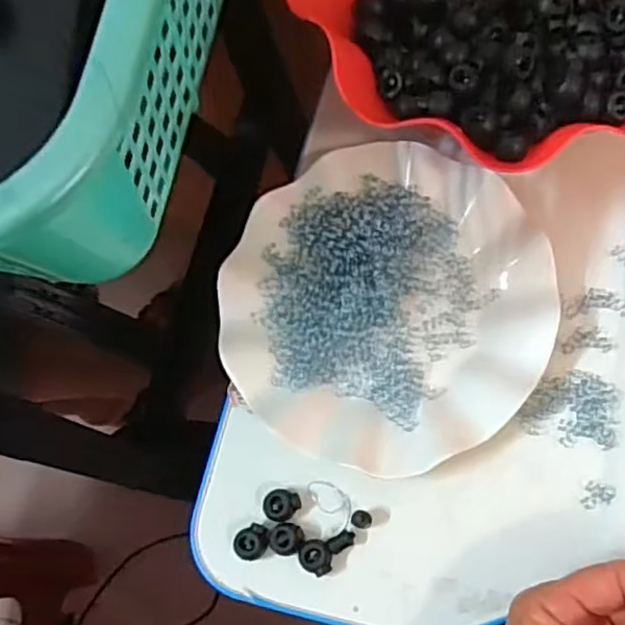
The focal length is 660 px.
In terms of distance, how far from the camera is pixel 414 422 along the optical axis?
35.1 cm

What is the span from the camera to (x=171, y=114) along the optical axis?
0.310 meters

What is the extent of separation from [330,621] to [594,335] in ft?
0.708

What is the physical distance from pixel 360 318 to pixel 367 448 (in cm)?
7.7

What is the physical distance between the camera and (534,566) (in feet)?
1.056

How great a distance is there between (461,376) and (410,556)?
103 mm

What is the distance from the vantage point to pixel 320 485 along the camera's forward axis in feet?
1.172

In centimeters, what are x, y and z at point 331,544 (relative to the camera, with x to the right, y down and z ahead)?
(1.0, 12.5, 34.3)

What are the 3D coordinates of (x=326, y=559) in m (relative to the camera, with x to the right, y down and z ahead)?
(0.007, 0.133, 0.340)

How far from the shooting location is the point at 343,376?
1.230 feet

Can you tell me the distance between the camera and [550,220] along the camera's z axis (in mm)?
390

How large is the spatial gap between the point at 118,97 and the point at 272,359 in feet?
0.607

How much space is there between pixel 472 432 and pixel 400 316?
0.269 feet

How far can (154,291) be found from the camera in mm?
564

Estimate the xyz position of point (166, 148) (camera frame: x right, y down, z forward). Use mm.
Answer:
(-57, -64, 309)

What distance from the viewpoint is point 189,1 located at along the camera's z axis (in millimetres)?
308

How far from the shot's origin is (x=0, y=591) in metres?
0.901

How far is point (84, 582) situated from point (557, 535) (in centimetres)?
92.3
